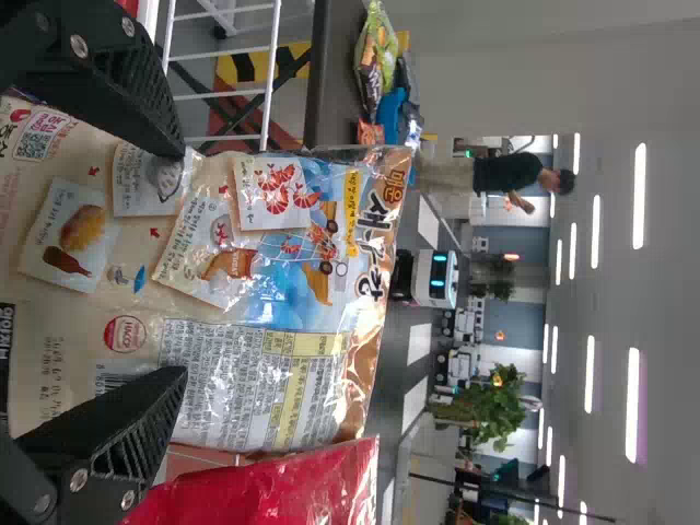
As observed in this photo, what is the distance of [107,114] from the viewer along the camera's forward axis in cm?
12.4

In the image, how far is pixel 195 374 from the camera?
181mm

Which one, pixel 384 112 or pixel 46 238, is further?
pixel 384 112

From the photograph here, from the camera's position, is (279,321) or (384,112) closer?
(279,321)

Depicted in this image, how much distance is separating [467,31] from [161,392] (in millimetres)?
1612

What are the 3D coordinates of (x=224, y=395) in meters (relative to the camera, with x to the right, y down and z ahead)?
(-0.056, 0.059, 0.185)

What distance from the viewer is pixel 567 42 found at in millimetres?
1379

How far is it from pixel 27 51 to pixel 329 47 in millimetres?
1041

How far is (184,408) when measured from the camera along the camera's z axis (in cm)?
18.2

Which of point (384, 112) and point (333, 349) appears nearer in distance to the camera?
point (333, 349)

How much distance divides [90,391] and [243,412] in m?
0.06

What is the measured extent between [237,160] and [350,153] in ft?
0.17

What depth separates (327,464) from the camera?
0.631 feet

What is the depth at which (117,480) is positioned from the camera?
0.11 m

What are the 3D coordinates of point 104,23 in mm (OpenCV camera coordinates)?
(-62, -59, 106)

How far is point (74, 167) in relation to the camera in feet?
0.57

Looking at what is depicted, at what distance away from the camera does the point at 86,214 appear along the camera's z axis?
0.17 metres

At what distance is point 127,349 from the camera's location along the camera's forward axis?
0.17 meters

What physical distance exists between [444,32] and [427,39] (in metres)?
0.06

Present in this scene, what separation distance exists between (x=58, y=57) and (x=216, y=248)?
3.63 inches

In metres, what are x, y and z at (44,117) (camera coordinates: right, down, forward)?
(-0.131, -0.060, 0.180)
